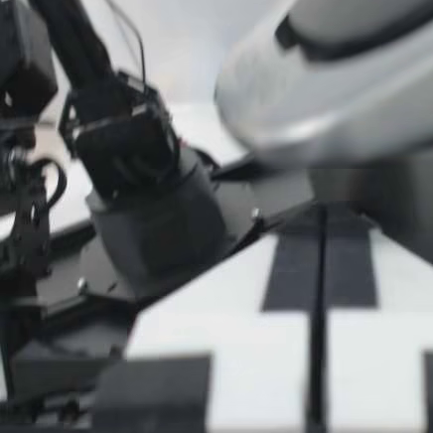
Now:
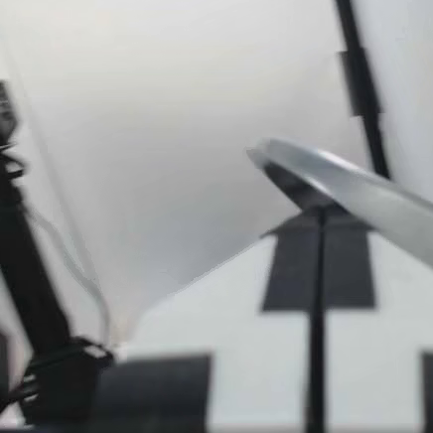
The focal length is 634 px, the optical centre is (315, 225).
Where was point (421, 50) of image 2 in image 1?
out of view
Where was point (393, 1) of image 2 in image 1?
out of view
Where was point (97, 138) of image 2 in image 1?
out of view
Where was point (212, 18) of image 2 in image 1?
out of view
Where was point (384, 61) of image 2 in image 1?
out of view
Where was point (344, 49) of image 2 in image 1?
out of view
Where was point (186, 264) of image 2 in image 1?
[224, 16]
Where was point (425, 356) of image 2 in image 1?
on the gripper
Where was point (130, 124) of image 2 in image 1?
out of view
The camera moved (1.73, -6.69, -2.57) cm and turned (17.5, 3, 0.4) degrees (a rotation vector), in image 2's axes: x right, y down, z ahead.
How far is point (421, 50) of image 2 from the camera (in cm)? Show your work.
Match in image 1: out of view, so can't triangulate
Estimated depth ~ 59.7 cm
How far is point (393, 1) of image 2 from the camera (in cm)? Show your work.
Match in image 1: out of view, so can't triangulate
Estimated depth ~ 61.0 cm
